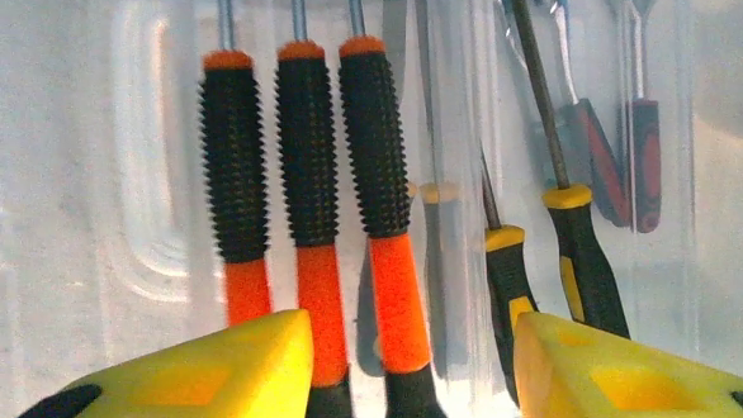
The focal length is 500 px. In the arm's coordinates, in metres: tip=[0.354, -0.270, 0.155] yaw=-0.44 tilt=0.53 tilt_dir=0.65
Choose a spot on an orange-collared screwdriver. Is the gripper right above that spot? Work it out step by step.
Orange-collared screwdriver: at (415, 417)
Where the gripper would land: (388, 303)
Offset right in the picture ≈ 0.006 m
Offset up in the picture ≈ -0.027 m
Picture right, in the arm's axes = (cos(yaw), sin(yaw)) = (cos(-0.44), sin(-0.44)) = (0.905, -0.426)
Picture up, in the arm's axes = (-sin(yaw), cos(yaw)) = (0.426, 0.905)
Move = offset right * picture right + offset up * picture up = 0.006 * (0.905, -0.426) + (-0.027) * (0.426, 0.905) = (-0.006, -0.027) m
New position = tip + move = (0.354, -0.270) + (-0.006, -0.027) = (0.348, -0.297) m
Distance to move = sqrt((-0.006)^2 + (-0.027)^2) = 0.028 m
Lined up (within 0.02 m)? 0.028 >= 0.02, so no
